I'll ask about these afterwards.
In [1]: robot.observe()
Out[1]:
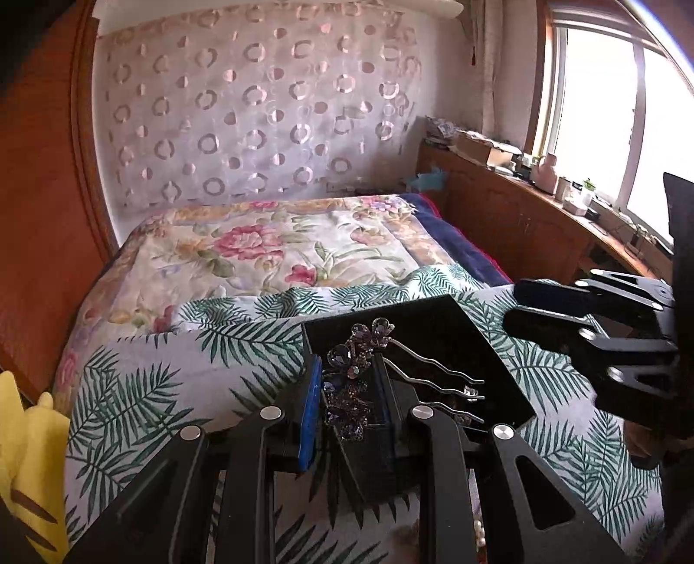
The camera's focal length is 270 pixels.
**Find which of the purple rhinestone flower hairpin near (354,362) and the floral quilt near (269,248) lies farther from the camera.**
Looks like the floral quilt.

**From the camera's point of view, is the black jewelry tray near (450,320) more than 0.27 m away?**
No

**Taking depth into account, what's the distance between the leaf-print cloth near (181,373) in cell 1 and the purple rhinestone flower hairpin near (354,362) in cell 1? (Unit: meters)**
That's roughly 0.17 m.

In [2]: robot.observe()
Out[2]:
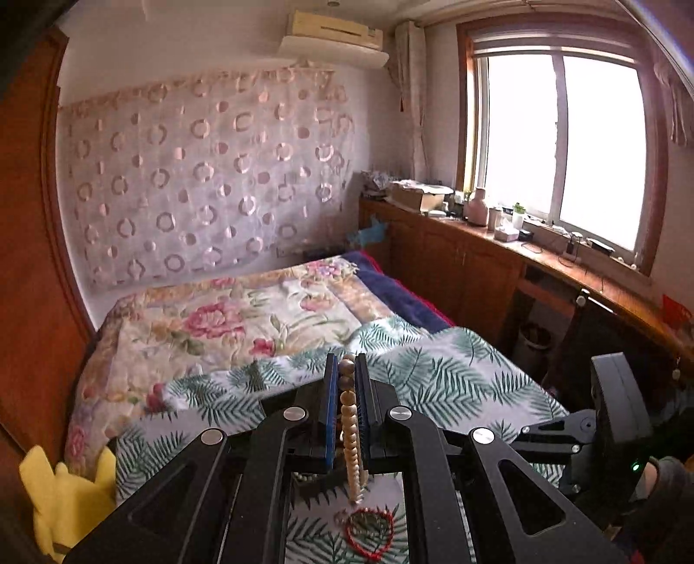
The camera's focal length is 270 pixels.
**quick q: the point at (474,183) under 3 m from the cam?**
Yes

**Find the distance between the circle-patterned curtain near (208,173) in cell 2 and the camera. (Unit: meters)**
Close to 1.55 m.

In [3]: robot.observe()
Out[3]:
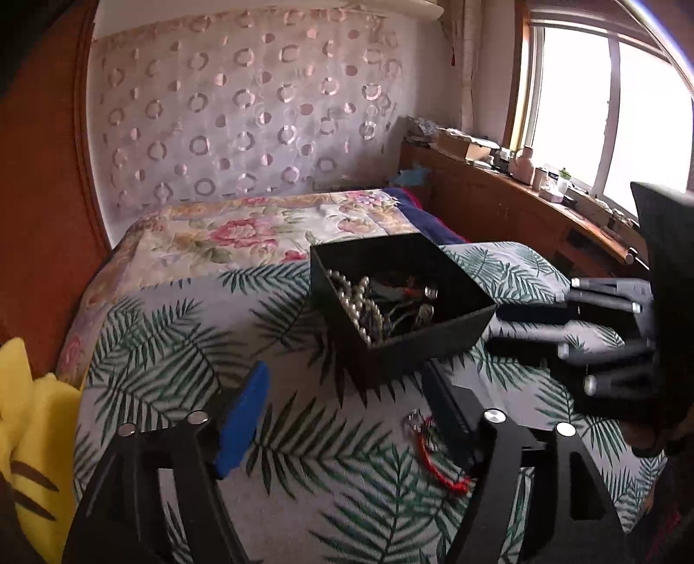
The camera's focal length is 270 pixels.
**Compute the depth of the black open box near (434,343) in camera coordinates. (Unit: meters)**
I'd say 0.19 m.

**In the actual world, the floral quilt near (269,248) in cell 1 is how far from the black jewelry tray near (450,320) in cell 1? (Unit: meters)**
Estimated: 0.78 m.

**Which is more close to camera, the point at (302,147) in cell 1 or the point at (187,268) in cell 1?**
The nearer one is the point at (187,268) in cell 1.

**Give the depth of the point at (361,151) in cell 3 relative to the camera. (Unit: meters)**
Looks like 1.88 m.

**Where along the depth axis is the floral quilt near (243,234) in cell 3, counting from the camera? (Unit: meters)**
Around 0.95 m.

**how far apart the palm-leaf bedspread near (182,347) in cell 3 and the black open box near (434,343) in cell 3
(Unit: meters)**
Approximately 0.22 m.

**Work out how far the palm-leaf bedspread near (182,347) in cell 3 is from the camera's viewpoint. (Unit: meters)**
0.21 m.

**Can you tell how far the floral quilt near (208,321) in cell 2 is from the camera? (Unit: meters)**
Roughly 0.99 m from the viewpoint.

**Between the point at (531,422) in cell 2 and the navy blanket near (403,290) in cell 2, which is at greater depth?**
I'd go with the navy blanket near (403,290) in cell 2.

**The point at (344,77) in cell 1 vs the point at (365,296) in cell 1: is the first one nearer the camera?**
No

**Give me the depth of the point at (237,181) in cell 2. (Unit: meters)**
1.69 m.

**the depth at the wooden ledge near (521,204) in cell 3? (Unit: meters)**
1.16 m.

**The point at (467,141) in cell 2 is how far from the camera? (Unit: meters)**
Roughly 1.60 m from the viewpoint.

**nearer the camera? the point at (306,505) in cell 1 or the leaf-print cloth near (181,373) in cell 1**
That's the point at (306,505) in cell 1.

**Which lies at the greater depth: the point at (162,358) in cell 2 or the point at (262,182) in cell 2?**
The point at (262,182) in cell 2 is further.

